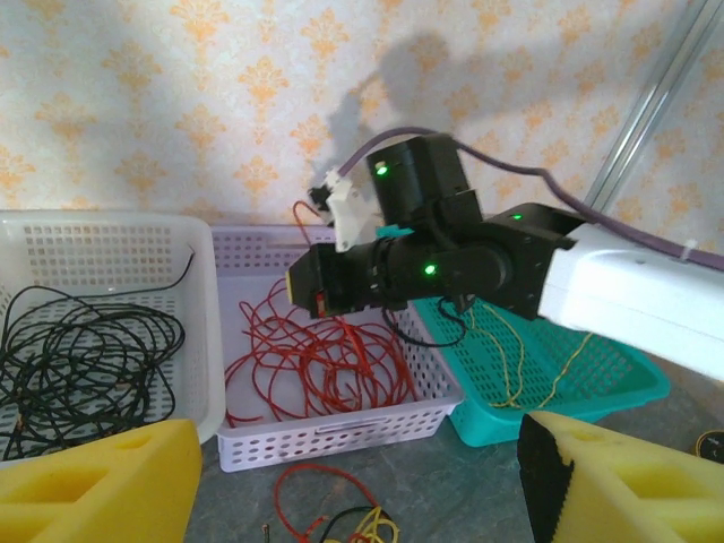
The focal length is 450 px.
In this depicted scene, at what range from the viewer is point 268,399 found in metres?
0.50

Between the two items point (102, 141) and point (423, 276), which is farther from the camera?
point (102, 141)

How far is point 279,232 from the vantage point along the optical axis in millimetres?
654

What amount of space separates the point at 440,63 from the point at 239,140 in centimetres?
28.8

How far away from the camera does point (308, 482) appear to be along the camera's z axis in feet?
1.44

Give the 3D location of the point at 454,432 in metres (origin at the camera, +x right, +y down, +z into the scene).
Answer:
(0.114, 0.188, 0.520)

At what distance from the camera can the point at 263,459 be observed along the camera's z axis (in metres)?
0.43

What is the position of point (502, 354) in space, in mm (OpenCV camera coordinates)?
(208, 117, 632)

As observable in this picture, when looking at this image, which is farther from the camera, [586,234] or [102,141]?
[102,141]

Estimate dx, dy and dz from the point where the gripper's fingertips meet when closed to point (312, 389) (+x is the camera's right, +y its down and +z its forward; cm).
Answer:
(-5.2, 10.2, 42.7)

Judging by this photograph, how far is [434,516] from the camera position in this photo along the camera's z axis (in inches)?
17.15

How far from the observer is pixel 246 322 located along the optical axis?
0.59 metres

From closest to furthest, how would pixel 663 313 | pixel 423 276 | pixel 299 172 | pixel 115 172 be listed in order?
pixel 663 313 → pixel 423 276 → pixel 115 172 → pixel 299 172

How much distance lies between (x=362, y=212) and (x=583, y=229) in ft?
0.67

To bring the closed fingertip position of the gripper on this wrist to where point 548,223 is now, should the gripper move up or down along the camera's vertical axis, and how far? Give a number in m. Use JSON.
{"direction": "up", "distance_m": 0.067}

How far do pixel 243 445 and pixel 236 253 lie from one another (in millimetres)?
315

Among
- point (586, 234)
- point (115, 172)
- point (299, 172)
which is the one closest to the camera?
point (586, 234)

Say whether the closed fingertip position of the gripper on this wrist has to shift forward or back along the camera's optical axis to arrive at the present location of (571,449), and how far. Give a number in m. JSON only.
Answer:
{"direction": "back", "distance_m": 0.022}

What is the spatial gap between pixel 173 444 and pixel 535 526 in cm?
7.1

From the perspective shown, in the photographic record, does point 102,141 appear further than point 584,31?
No

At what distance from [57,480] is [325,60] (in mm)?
560

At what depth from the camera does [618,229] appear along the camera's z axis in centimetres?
27.2

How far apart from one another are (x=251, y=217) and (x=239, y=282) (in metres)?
0.10

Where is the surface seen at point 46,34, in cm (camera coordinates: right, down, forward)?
(-31.2, -24.0, 44.5)

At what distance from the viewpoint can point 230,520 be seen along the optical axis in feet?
1.30

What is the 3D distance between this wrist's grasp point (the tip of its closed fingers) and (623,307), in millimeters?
216

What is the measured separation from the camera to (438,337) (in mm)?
491
